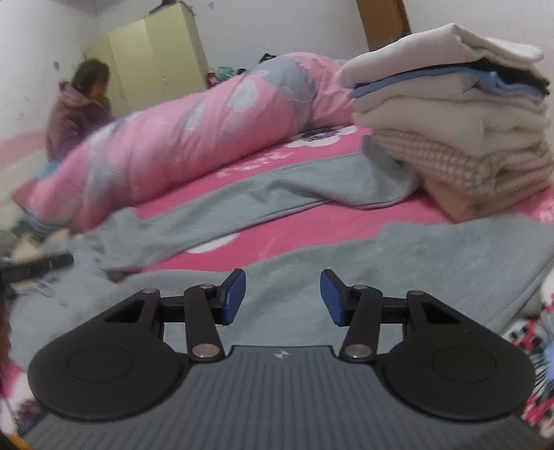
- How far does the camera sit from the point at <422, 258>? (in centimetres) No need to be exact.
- That's 25 centimetres.
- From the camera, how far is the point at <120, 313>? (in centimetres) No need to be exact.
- It's about 7 centimetres away.
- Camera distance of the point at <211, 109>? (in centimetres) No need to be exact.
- It's roughly 62 centimetres from the lens.
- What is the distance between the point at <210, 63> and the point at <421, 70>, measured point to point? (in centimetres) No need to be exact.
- Somewhere around 237 centimetres.
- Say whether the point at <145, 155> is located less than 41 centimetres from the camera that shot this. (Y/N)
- N
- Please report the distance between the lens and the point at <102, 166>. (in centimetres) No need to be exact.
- Looks like 56 centimetres.
